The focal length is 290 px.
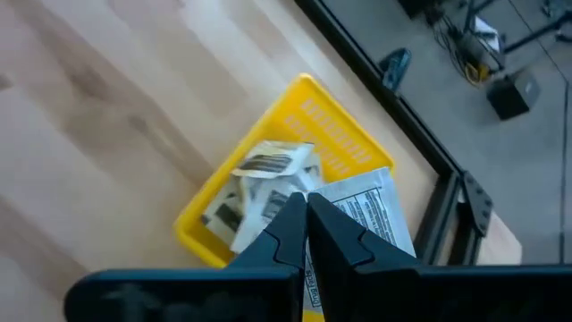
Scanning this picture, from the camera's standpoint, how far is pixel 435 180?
1.200 ft

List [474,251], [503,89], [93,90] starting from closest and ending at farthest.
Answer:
[93,90]
[474,251]
[503,89]

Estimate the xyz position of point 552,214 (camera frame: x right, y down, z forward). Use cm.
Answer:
(224.6, 46.1, 241.7)

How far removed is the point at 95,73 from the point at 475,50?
120.69 inches

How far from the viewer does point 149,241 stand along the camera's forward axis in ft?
0.621

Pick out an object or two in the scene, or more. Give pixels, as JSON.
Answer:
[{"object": "small yellow bin", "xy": [202, 209]}]

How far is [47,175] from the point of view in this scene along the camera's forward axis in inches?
6.81

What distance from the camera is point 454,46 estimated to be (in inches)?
98.44

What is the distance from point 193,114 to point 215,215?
0.086 meters

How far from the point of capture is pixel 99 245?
17.5cm

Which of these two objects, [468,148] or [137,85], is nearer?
[137,85]

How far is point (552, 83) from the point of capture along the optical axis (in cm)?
324.0

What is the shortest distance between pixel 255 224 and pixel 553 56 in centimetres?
455.4

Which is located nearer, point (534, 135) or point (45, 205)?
point (45, 205)

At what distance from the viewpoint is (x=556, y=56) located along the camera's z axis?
330.2 centimetres

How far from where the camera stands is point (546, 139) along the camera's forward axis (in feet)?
9.323

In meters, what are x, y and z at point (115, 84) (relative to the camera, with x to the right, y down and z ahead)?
(-0.122, -0.054, 0.209)

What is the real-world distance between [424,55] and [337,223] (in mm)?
2495
